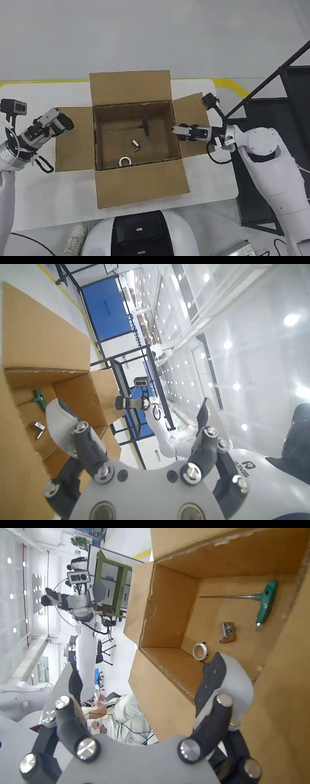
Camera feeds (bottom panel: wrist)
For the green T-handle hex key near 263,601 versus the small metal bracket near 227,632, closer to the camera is the green T-handle hex key.
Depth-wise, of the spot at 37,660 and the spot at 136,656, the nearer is the spot at 136,656.
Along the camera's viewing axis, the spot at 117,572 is 67.1 inches out.
